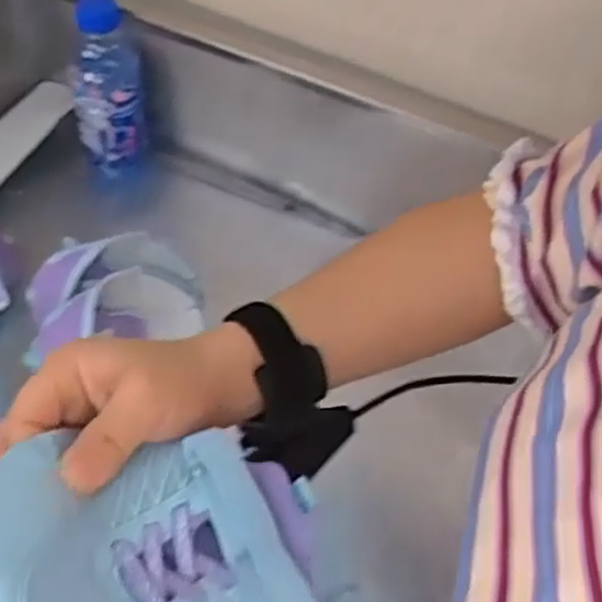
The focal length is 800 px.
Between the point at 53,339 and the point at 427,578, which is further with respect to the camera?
the point at 53,339

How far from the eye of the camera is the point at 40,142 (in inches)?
35.75

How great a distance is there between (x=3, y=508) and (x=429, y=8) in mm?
599

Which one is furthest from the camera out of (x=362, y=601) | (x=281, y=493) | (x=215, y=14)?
(x=215, y=14)

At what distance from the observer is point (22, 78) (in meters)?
0.919

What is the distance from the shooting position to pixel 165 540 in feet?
1.007

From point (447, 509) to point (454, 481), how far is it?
0.76 inches

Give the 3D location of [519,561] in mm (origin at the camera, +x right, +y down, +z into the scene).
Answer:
(80, 96, 303)

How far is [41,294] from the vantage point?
72.5cm

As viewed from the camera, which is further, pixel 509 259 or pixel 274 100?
pixel 274 100

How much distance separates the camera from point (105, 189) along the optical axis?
0.870 meters

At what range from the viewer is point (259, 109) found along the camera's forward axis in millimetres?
824

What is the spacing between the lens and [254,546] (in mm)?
311

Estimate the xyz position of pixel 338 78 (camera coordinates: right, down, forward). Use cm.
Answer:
(3.3, -20.1, 71.5)

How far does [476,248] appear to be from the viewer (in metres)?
0.426

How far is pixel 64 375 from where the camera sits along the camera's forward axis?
33.5 cm

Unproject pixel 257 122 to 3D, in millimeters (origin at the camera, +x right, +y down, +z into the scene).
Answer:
(-47, -190, 841)

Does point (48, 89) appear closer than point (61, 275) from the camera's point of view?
No

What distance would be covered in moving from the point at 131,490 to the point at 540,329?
0.231 metres

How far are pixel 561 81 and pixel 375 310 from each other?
1.151 ft

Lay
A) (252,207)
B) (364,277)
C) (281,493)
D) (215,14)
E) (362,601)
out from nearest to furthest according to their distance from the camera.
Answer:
(281,493) < (364,277) < (362,601) < (215,14) < (252,207)

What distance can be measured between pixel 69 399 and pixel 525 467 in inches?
7.39

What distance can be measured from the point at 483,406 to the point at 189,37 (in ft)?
1.465
